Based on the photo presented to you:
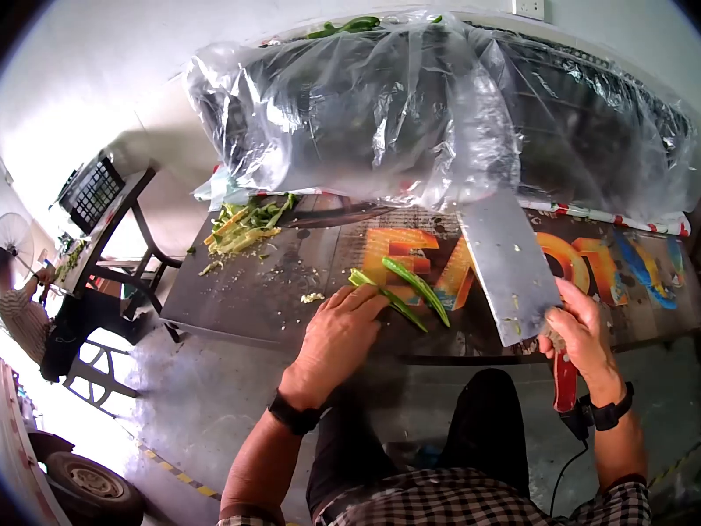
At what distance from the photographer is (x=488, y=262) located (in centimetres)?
29.1

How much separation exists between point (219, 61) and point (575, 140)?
601mm

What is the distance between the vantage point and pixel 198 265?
18.94 inches

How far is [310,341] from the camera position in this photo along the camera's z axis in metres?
0.291

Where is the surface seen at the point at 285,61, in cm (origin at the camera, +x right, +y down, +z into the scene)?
(-9.5, -28.2, 29.2)

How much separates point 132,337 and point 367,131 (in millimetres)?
1910

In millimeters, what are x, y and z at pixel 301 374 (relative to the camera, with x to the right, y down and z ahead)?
(-52, 116, 261)

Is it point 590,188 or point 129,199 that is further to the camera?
point 129,199

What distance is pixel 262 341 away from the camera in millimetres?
367

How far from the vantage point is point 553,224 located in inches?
14.64

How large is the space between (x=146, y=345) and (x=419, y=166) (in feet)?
5.941

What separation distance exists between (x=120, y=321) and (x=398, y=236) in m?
1.946

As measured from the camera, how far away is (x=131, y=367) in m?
1.193

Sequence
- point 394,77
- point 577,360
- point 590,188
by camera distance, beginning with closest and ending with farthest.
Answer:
point 577,360
point 394,77
point 590,188

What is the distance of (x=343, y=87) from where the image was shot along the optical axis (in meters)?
0.270

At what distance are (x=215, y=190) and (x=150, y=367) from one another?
4.355 feet

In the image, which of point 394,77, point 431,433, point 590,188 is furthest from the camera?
point 431,433

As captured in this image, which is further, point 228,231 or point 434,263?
point 228,231

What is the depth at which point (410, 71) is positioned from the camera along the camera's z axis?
0.259 metres

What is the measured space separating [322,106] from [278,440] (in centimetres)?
37.8

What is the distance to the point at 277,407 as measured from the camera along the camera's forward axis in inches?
9.62

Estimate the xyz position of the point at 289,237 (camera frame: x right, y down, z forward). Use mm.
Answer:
(-107, -45, 462)

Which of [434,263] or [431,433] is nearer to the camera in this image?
[434,263]
